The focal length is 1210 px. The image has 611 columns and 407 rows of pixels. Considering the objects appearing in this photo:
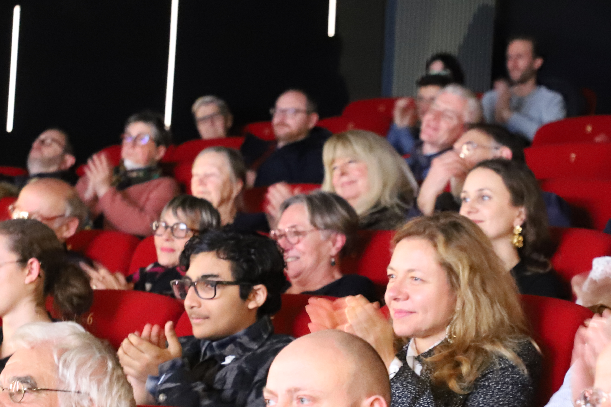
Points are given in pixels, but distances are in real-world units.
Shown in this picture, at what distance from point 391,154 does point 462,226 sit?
1.59m

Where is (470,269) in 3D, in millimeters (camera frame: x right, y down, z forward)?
(359, 145, 2622)

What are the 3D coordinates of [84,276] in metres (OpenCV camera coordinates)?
(-0.61, 0.20, 3.39)

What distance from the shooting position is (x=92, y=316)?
3434 millimetres

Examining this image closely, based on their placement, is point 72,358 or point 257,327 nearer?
point 72,358

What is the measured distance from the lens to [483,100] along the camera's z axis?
6987 millimetres

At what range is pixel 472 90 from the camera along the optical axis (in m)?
8.07

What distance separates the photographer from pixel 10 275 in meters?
3.36

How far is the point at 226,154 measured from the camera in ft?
15.2

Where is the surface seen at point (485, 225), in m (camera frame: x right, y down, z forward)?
(0.49, 0.06, 3.28)

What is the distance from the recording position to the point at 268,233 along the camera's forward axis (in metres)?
4.50

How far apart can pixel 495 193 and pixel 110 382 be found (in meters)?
1.39

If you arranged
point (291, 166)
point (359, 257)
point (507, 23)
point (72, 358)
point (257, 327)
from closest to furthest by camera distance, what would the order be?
1. point (72, 358)
2. point (257, 327)
3. point (359, 257)
4. point (291, 166)
5. point (507, 23)

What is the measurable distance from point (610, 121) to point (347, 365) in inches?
167

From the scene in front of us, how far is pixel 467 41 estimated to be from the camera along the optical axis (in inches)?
359

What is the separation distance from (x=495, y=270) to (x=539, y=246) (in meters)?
0.70

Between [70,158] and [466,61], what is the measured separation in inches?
154

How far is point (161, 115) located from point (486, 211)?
388 centimetres

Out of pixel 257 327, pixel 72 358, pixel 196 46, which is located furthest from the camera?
pixel 196 46

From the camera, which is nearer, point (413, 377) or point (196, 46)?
point (413, 377)

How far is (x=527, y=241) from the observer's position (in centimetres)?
330

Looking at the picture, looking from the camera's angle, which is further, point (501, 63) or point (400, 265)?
point (501, 63)

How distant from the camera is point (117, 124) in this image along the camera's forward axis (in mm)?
7277
